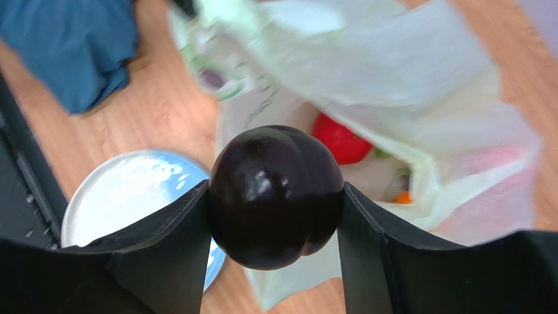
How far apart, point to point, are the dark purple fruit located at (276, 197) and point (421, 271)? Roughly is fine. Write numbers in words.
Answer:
six centimetres
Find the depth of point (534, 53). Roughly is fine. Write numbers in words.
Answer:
forty-three centimetres
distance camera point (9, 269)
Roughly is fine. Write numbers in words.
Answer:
four centimetres
